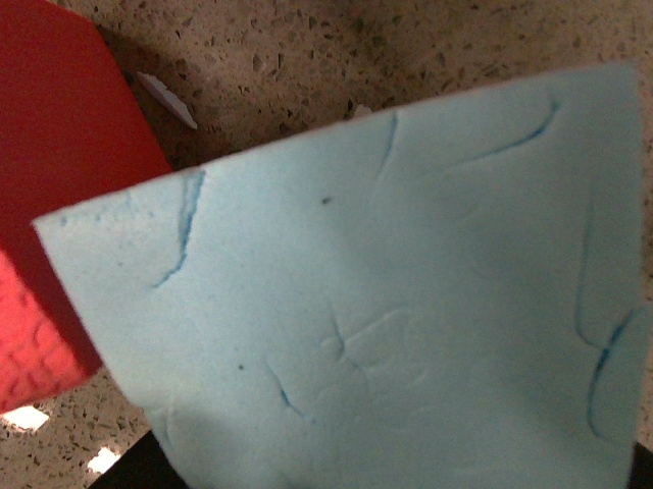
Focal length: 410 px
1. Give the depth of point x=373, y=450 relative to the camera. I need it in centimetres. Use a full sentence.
Point x=373, y=450 sits 5.6 cm from the camera.
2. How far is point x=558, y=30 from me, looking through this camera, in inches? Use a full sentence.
Point x=558, y=30 sits 4.0 in from the camera.
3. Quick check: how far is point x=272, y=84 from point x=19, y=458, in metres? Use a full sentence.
Measured point to point, point x=272, y=84 and point x=19, y=458 are 0.144 m apart.
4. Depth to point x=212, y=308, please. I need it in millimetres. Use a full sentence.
Point x=212, y=308 is at a depth of 53 mm.
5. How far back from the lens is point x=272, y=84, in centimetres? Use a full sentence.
Point x=272, y=84 has a depth from the camera of 10.5 cm.
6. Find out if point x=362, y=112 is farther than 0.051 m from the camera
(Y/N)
Y
